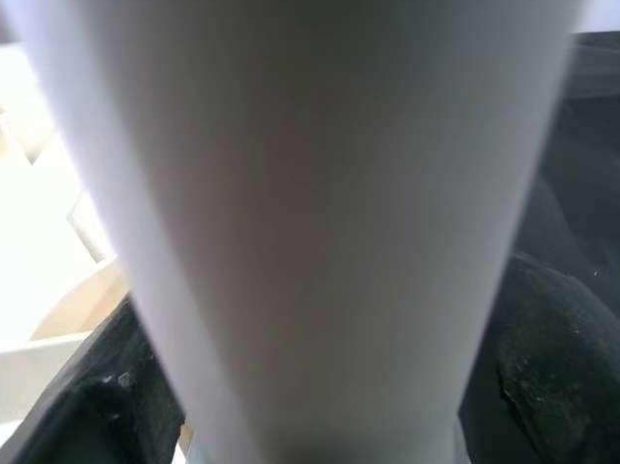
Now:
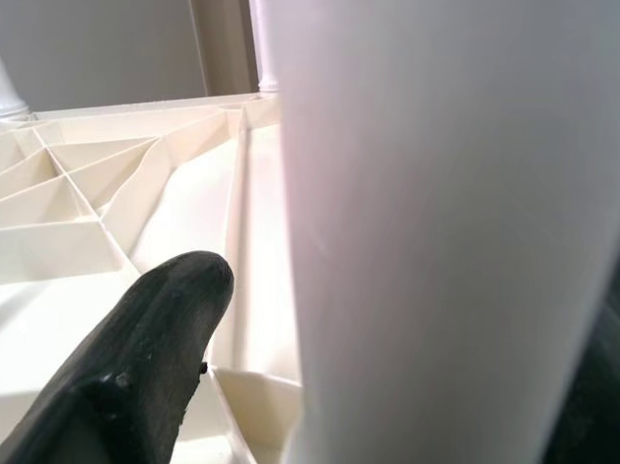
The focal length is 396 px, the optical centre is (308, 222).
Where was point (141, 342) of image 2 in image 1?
on the gripper
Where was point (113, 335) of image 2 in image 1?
on the gripper
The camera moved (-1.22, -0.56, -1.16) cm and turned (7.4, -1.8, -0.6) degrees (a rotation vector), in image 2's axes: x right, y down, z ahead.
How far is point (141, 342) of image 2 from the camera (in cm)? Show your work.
Match in image 1: it moves with the camera, so can't triangulate
Depth by eye: about 6.1 cm
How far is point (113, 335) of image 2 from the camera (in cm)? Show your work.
Match in image 1: it moves with the camera, so can't triangulate
Depth by eye: about 6.3 cm
